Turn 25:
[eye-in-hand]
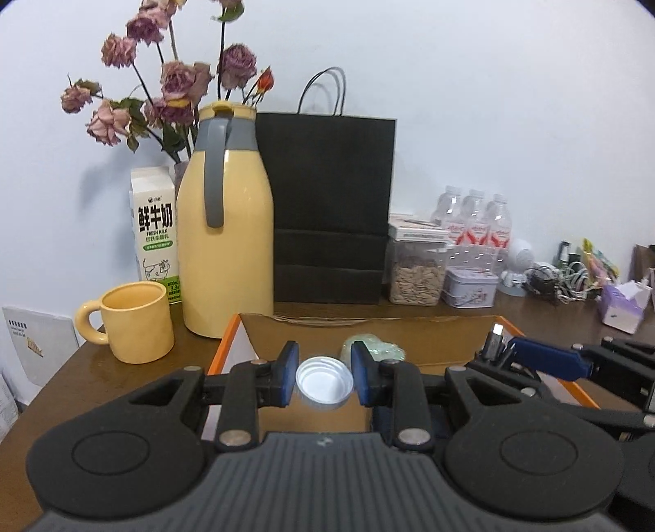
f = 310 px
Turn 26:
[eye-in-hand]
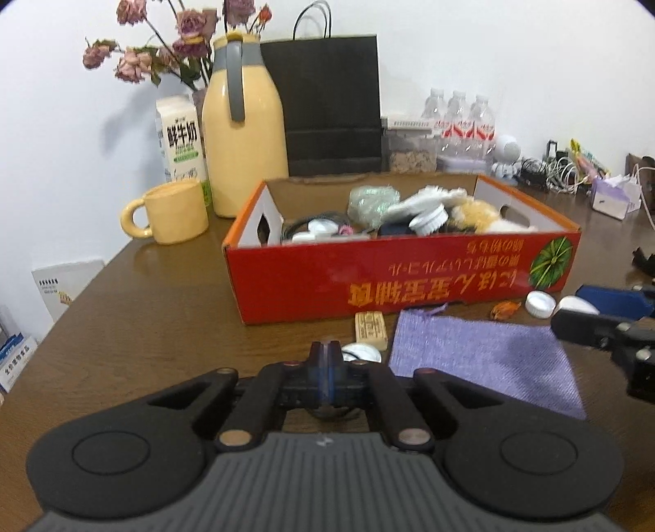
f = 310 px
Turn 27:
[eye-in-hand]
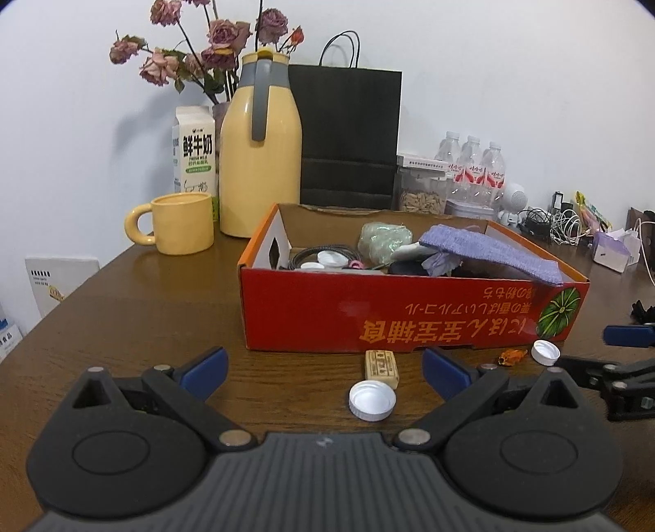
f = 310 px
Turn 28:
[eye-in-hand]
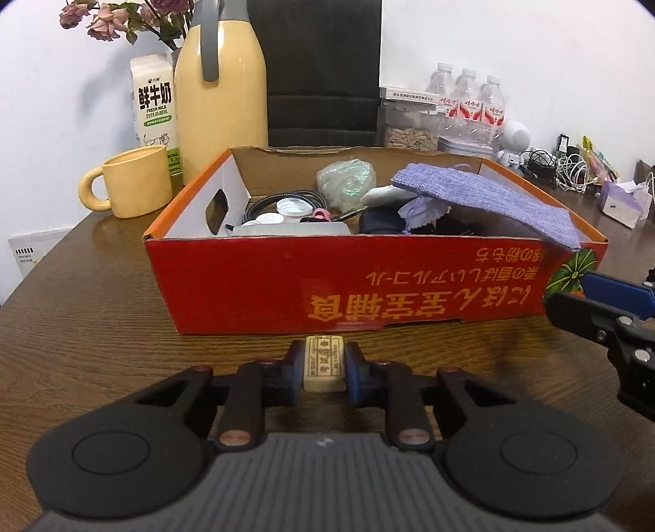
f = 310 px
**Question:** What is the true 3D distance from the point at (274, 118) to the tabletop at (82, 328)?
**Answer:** 45.7 cm.

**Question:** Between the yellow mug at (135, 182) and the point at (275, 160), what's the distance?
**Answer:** 18.2 cm.

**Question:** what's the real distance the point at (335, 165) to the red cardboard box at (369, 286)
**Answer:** 20.3 cm.

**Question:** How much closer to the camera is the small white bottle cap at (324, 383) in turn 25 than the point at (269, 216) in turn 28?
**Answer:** 17.6 cm.

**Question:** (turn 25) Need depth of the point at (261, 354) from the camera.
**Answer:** 34.3 cm.

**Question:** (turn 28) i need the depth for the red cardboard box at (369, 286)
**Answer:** 16.4 cm.

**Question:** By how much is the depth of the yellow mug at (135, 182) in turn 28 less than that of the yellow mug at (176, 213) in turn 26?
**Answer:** 8.1 cm.

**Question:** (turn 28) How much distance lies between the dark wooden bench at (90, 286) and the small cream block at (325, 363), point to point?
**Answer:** 23.3 cm.

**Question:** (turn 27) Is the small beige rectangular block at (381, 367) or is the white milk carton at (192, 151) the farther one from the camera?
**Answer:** The white milk carton.

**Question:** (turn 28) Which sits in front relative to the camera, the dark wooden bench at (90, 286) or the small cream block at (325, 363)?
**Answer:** The small cream block.

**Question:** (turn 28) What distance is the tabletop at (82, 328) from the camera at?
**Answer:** 17.8 cm.

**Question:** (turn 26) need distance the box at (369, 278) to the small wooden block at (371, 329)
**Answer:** 3.8 cm.

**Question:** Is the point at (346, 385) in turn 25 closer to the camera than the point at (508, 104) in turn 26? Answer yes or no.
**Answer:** Yes.

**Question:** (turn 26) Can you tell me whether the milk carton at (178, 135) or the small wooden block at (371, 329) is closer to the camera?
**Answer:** The small wooden block.

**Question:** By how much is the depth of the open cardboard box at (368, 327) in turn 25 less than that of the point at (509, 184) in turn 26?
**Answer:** 31.9 cm.

